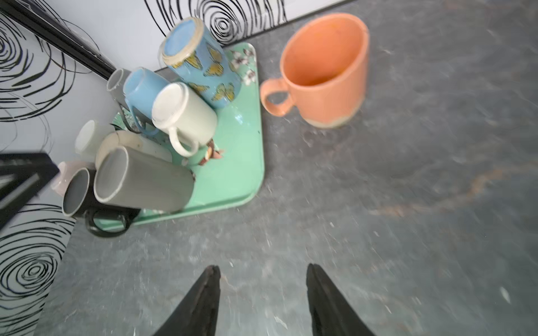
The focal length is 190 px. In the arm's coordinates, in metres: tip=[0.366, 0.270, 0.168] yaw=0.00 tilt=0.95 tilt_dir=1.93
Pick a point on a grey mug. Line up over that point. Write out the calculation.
Grey mug: pixel (146, 177)
Going straight down, the gripper lands at: (318, 261)
Gap right in the picture ≈ -0.208 m
Gap up in the picture ≈ 0.101 m
Picture right, in the arm's axes = (cos(yaw), sin(yaw)) = (cos(0.00), sin(0.00)) = (1.000, 0.000)
Picture up, in the arm's axes = (-sin(yaw), cos(yaw)) = (0.000, 1.000)
Move = gap right × picture right + gap up × picture up = -0.208 × (1.000, 0.000) + 0.101 × (0.000, 1.000) = (-0.208, 0.101) m
New position = tip + move = (0.366, 0.270) + (-0.208, 0.101) = (0.158, 0.371) m
Distance to move = √((-0.208)² + 0.101²) = 0.231 m
Lined up before the move (within 0.02 m)? 0.231 ≥ 0.02, so no
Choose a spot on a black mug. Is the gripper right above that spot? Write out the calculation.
Black mug: pixel (78, 192)
Going straight down, the gripper lands at: (318, 261)
Gap right in the picture ≈ -0.365 m
Gap up in the picture ≈ 0.098 m
Picture right, in the arm's axes = (cos(yaw), sin(yaw)) = (cos(0.00), sin(0.00)) = (1.000, 0.000)
Picture up, in the arm's axes = (-sin(yaw), cos(yaw)) = (0.000, 1.000)
Move = gap right × picture right + gap up × picture up = -0.365 × (1.000, 0.000) + 0.098 × (0.000, 1.000) = (-0.365, 0.098) m
New position = tip + move = (0.366, 0.270) + (-0.365, 0.098) = (0.001, 0.368) m
Distance to move = √((-0.365)² + 0.098²) = 0.378 m
Lined up (within 0.02 m)? 0.378 ≥ 0.02, so no
